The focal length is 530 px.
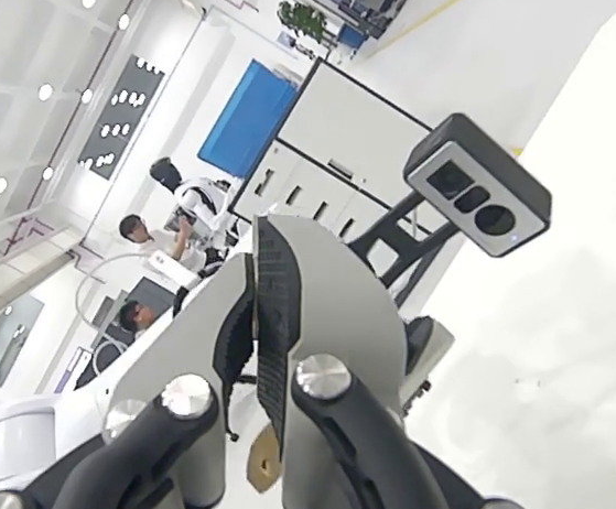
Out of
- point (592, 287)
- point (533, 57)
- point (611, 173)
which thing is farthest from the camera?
point (533, 57)

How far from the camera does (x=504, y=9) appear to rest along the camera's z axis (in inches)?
139.01

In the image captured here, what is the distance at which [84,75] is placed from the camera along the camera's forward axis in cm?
633.4

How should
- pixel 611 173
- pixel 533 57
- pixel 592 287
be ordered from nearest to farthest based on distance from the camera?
1. pixel 592 287
2. pixel 611 173
3. pixel 533 57

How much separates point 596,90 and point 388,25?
21.249ft

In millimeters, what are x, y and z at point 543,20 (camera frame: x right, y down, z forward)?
(1252, -1235, 2863)

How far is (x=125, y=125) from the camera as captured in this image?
6.526 meters

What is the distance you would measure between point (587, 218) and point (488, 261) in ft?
0.386

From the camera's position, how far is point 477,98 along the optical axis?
3.181 m

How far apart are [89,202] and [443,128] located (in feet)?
22.722

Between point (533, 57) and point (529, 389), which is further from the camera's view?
point (533, 57)

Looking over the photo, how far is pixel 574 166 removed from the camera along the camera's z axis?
0.490 metres

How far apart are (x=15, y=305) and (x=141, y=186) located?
218.4 centimetres

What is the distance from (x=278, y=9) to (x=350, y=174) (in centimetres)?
485.3

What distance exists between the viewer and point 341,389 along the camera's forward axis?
86 mm

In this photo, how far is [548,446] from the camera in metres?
0.361

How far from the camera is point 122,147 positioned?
6.546 metres

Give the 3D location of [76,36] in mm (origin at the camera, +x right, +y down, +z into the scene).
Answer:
(-2645, -2600, 5800)

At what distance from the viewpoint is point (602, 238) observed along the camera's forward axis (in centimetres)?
41.4

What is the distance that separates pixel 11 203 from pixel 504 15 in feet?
18.964

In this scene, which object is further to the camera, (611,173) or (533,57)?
(533,57)

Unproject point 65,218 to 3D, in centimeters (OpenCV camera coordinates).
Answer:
(-308.6, -50.1, 651.6)
